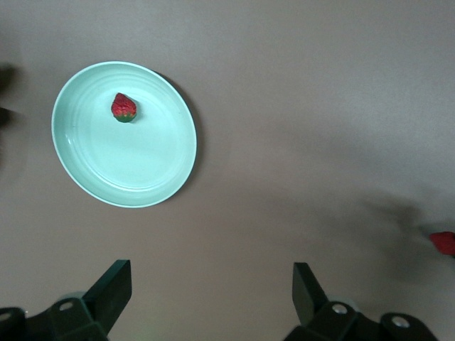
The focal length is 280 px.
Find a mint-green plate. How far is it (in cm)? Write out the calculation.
Pixel: (133, 163)
Edge pixels: (89, 66), (158, 202)
Span in the image = √((158 − 89)² + (202 − 66)²) = 153 px
Physical span ≈ 19.8 cm
Distance = focal length × physical span ÷ span in the image = 280 × 19.8 ÷ 153 = 36.2 cm
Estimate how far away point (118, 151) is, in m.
0.397
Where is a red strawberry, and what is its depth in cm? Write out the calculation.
Pixel: (124, 106)
Edge pixels: (113, 101), (133, 116)
Span in the image = √((133 − 113)² + (116 − 101)²) = 25 px
Physical span ≈ 3.1 cm
Distance = focal length × physical span ÷ span in the image = 280 × 3.1 ÷ 25 = 34.7 cm
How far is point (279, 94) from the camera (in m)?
0.364
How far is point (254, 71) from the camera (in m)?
0.356
